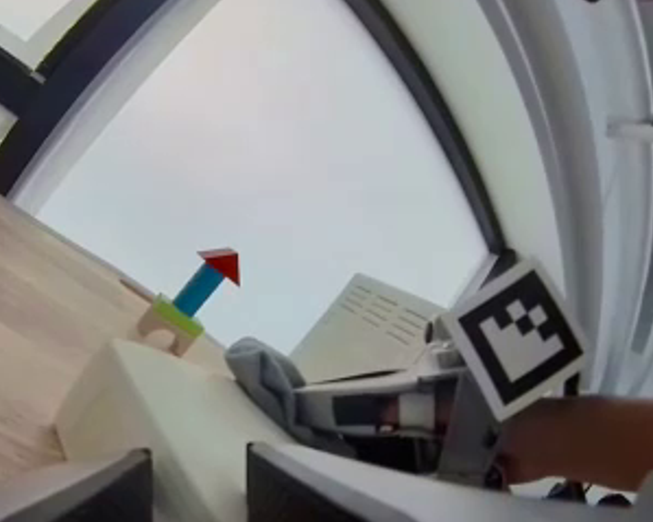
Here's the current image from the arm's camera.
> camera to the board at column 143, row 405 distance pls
Roughly 4.0 in.
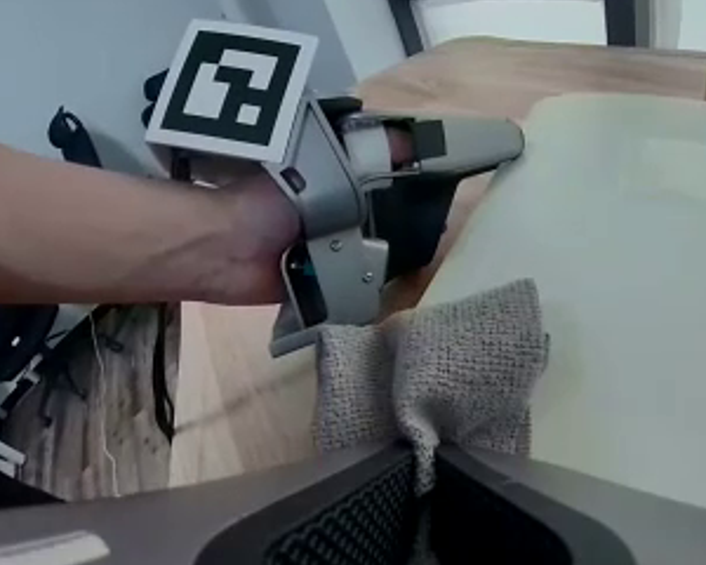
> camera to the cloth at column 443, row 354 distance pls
Roughly 4.2 in.
